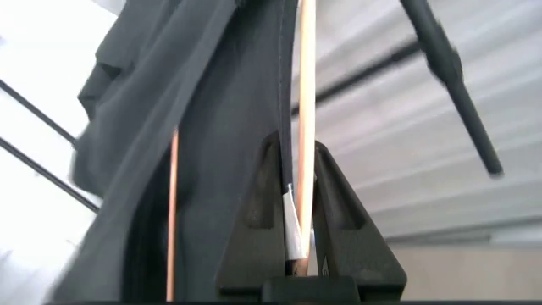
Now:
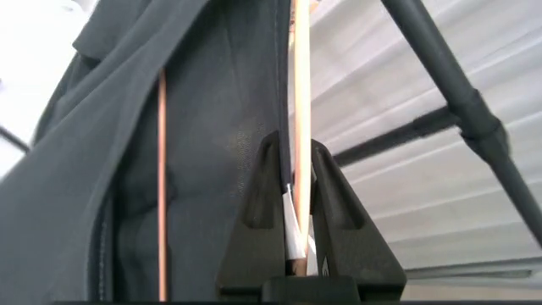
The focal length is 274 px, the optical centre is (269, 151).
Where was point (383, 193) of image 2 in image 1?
[365, 163]
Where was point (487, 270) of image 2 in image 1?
[453, 235]
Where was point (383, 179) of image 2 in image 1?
[365, 149]
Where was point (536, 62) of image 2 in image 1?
[500, 39]
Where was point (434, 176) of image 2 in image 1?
[411, 146]
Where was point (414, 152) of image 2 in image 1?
[394, 123]
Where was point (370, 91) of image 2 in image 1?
[357, 63]
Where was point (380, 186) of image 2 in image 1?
[363, 157]
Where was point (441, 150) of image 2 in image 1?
[418, 121]
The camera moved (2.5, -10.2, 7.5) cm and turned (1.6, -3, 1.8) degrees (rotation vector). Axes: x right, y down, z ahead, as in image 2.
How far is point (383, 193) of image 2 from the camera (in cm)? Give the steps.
Match in image 1: (365, 163)
Lens distortion: small
Corrected for the turn = (365, 163) rotated by (-1.6, 3, -1.8) degrees = (382, 168)
Disparity in y = 168 - 193 = -25 px
Pixels from centre = 168 - 151 = 17 px
Depth = (focal length · move down - pixels from centre · move ahead) / disparity = (274 · (-10.2) - 17 · 7.5) / (-25) = (-2794.8 - 127.5) / (-25) = -2922.3 / (-25) = 116.9 cm
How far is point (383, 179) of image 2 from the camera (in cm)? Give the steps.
Match in image 1: (365, 149)
Lens distortion: small
Corrected for the turn = (365, 149) rotated by (-1.6, 3, -1.8) degrees = (381, 153)
Disparity in y = 153 - 179 = -26 px
Pixels from centre = 153 - 151 = 2 px
Depth = (focal length · move down - pixels from centre · move ahead) / disparity = (274 · (-10.2) - 2 · 7.5) / (-26) = (-2794.8 - 15) / (-26) = -2809.8 / (-26) = 108.1 cm
